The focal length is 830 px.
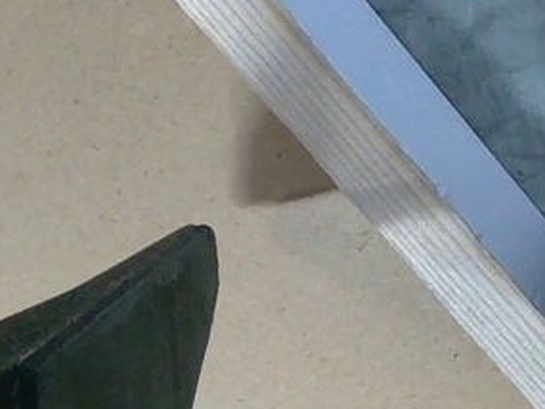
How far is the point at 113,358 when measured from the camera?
10.9 centimetres

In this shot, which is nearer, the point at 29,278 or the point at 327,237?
the point at 327,237

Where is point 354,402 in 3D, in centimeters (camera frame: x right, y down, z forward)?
(1.9, 4.3, 18.5)

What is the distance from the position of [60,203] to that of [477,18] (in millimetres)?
106

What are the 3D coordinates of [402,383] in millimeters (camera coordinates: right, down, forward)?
(28, 38, 176)

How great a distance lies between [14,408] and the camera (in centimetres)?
8.6

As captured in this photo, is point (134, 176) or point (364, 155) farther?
point (134, 176)

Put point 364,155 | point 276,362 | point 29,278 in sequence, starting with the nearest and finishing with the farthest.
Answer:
point 364,155, point 276,362, point 29,278

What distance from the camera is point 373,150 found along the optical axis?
0.447 ft

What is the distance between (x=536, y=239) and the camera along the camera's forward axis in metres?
0.142

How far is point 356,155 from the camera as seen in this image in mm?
139

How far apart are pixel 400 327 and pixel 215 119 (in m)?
0.055

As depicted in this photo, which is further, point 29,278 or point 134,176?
point 29,278

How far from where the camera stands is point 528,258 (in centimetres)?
13.9

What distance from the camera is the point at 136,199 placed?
18.4cm

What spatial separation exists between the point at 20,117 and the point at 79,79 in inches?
0.82

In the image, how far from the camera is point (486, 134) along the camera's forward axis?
0.144 metres

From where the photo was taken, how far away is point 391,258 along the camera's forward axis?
0.160m

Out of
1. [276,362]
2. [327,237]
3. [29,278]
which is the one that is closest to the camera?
[327,237]

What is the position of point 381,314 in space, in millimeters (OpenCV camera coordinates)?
(22, 22, 169)

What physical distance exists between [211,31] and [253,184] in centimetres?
3.6

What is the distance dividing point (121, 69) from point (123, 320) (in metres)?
0.070

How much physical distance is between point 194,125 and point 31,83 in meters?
0.038
